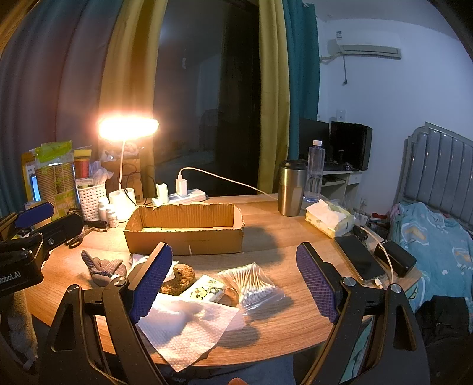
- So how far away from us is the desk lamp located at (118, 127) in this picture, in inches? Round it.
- 14 in
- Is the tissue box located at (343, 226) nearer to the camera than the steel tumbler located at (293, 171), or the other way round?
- The tissue box
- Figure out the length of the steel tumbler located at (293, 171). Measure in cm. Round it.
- 17 cm
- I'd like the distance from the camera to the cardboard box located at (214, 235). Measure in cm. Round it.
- 35 cm
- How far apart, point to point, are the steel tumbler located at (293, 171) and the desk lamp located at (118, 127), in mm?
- 472 mm
